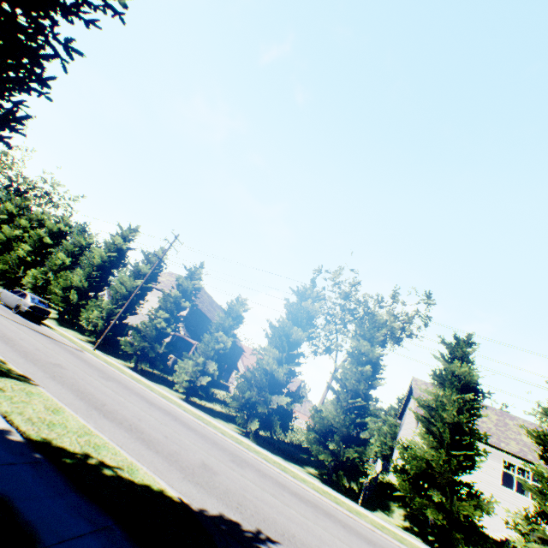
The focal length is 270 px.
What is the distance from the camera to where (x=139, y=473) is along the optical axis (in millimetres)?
5699

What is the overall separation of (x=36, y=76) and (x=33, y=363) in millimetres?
9853

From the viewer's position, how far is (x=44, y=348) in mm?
13445

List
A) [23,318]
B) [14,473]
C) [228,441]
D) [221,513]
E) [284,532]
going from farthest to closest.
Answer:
[23,318], [228,441], [284,532], [221,513], [14,473]

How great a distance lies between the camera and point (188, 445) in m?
9.77

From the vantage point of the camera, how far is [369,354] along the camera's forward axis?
1869 cm

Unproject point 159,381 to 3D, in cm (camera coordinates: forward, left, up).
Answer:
(2300, 960, -902)

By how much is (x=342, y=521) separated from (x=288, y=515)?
3.86 meters

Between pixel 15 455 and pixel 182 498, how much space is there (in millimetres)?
3214

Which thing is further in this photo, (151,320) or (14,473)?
(151,320)

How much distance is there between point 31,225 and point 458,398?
49.3 m

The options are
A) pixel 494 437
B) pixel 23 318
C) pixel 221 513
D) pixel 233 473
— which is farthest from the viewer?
pixel 494 437

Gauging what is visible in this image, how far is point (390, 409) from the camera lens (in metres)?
58.9

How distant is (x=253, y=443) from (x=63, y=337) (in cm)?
1533

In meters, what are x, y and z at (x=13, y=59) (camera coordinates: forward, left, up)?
(4.30, 4.10, 3.37)

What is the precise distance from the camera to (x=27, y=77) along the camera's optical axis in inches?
167

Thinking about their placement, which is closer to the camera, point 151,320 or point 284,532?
point 284,532

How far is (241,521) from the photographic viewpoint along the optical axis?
20.2ft

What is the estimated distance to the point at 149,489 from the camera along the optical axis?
5.29 meters

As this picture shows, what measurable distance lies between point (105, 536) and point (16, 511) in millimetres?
1102

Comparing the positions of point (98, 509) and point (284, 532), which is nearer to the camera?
point (98, 509)

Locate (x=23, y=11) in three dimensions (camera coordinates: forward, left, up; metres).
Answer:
(4.26, 3.89, 4.08)

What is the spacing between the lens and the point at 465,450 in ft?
50.8
